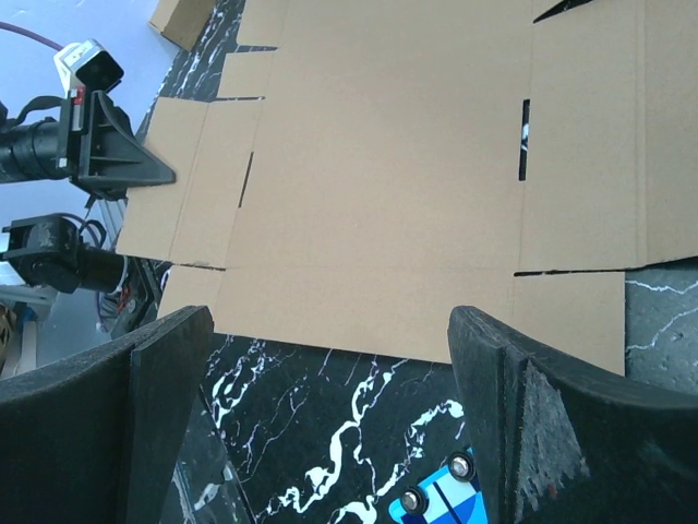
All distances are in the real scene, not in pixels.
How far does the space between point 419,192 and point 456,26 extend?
0.144m

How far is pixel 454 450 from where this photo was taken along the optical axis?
0.857 ft

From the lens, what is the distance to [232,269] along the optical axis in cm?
39.3

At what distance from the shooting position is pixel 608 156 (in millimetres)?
246

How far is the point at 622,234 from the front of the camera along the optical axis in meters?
0.231

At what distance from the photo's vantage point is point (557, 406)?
7.5cm

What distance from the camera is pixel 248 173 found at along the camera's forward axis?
1.372ft

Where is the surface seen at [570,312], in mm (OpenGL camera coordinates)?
(123, -26, -238)

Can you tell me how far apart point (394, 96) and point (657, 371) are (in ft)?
0.907

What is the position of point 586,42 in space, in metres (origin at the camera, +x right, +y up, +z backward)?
(0.151, 0.143, -0.271)

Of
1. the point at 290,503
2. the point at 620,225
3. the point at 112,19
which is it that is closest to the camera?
the point at 620,225

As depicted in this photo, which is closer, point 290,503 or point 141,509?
point 141,509

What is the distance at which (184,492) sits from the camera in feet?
1.388

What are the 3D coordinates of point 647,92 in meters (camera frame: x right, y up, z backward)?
(0.169, 0.098, -0.241)

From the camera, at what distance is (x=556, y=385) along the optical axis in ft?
0.247

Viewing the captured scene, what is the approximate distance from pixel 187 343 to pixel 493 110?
0.266m

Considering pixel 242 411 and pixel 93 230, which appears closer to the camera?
pixel 242 411

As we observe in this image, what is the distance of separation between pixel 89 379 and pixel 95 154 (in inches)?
16.42

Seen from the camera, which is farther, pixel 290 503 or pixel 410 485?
pixel 290 503

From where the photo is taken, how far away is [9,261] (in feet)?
1.693

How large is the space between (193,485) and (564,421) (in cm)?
44.1

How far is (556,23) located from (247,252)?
0.980 feet

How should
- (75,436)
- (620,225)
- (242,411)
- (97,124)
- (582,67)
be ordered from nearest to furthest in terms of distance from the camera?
1. (75,436)
2. (620,225)
3. (582,67)
4. (242,411)
5. (97,124)
